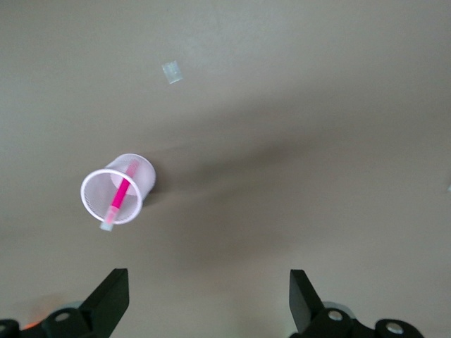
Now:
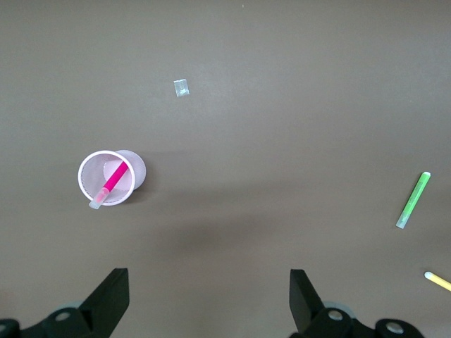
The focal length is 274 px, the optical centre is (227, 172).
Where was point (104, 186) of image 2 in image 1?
[112, 204]
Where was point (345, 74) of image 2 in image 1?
[379, 11]
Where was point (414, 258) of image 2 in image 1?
out of view
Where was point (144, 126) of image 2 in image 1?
[141, 124]
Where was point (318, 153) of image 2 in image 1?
[349, 121]
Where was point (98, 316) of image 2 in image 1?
on the gripper
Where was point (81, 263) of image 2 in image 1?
[115, 265]
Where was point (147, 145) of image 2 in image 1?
[149, 144]
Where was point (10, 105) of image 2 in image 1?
[0, 127]
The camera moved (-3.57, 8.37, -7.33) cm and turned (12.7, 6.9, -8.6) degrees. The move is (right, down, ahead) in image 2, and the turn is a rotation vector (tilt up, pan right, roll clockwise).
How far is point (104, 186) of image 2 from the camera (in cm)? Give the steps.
In image 1: (112, 204)
Lens distortion: small
Corrected for the turn = (112, 204) rotated by (-12.7, -6.9, 8.6) degrees = (55, 250)
Shift in y = 250 - 186 = 64 px
Pixels from centre = 250 - 172 = 78 px
Depth = (focal length * move down - pixels from centre * move ahead) / shift = (274 * 8.37 - 78 * (-7.33)) / 64 = (2293.38 - (-571.74)) / 64 = 2865.12 / 64 = 44.8 cm
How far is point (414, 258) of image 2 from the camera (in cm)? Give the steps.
In image 1: out of view, so can't triangulate
Estimated depth ~ 61.0 cm
